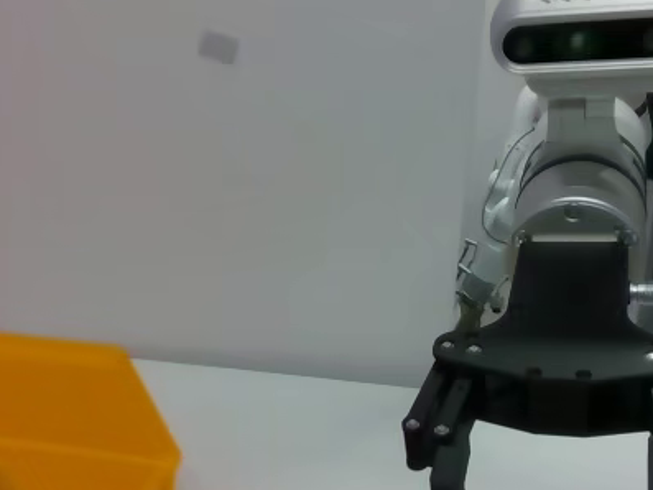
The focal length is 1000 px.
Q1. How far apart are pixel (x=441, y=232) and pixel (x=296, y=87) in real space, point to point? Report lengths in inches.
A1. 6.4 in

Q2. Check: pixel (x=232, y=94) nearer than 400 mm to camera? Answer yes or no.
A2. No

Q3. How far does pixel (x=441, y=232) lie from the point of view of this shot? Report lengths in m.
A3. 0.809 m

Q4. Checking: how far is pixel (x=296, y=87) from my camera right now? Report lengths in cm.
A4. 79.3 cm

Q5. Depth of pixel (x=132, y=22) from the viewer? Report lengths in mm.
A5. 793 mm

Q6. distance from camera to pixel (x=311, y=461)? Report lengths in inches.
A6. 27.0 in

